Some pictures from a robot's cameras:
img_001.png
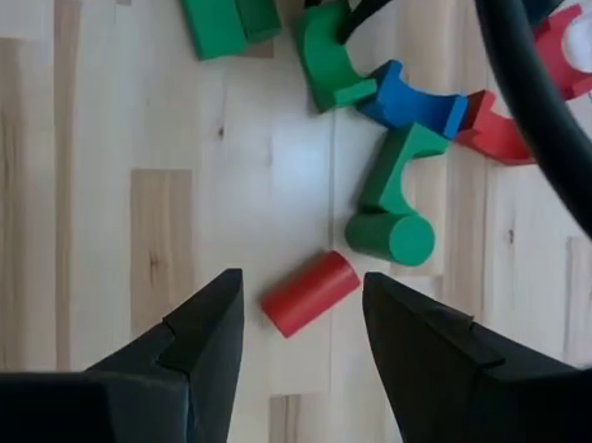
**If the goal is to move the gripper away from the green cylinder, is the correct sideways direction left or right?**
left

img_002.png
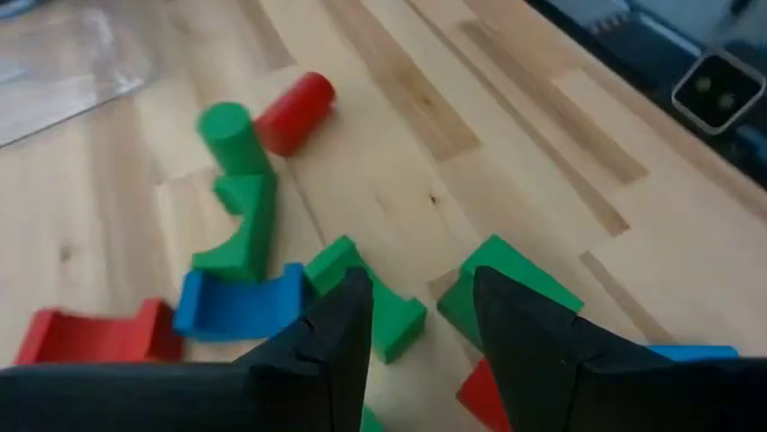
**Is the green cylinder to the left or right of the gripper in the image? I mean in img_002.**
left

